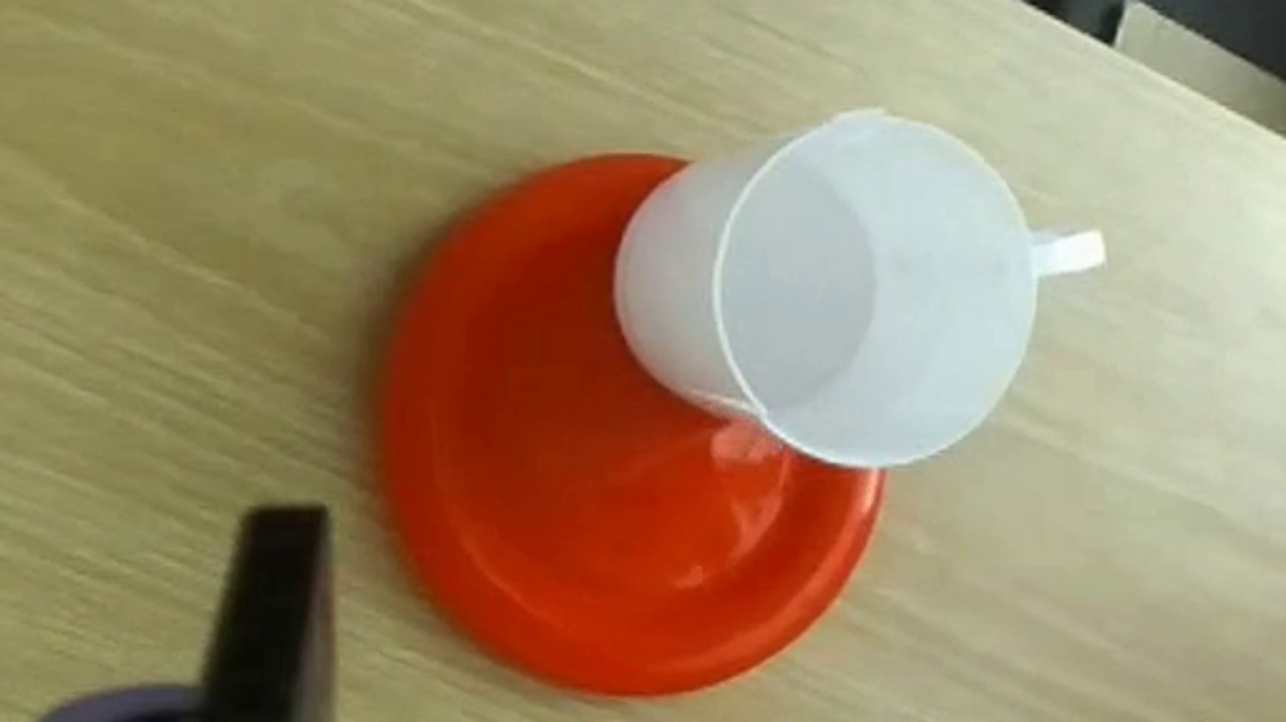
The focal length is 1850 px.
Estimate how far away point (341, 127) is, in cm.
45.2
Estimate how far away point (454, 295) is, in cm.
44.8
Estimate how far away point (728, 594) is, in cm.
46.2
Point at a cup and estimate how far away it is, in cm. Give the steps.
Location: (841, 283)
Edge pixels: (742, 418), (941, 131)
Apparent size = sqrt((941 - 742)^2 + (418 - 131)^2) = 349 px
Physical size ≈ 7.6 cm
Distance from the camera = focal length * physical size / apparent size = 1850 * 7.6 / 349 = 40.3 cm
